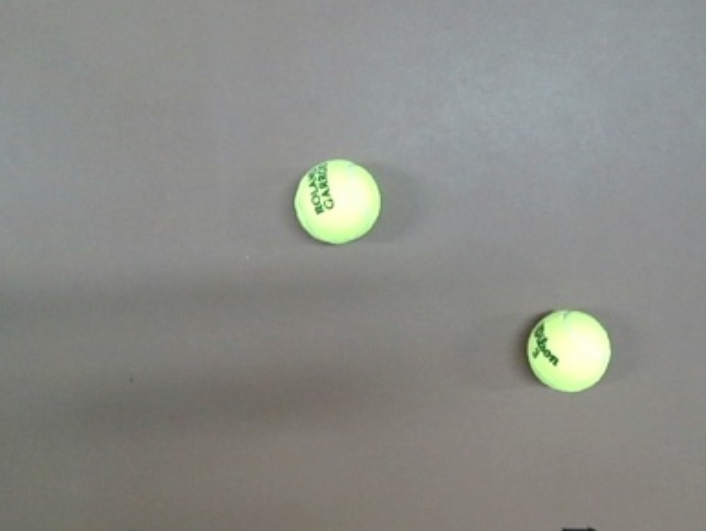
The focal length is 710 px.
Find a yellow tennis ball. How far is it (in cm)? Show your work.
Location: (335, 204)
Opposite edges: (295, 201), (379, 201)
Size in pixels = 379 − 295 = 84 px
True size ≈ 6.7 cm
Depth = focal length × true size ÷ size in pixels = 710 × 6.7 ÷ 84 = 56.6 cm
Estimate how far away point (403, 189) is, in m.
0.610
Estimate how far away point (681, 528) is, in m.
0.659
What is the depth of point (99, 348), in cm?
63.0
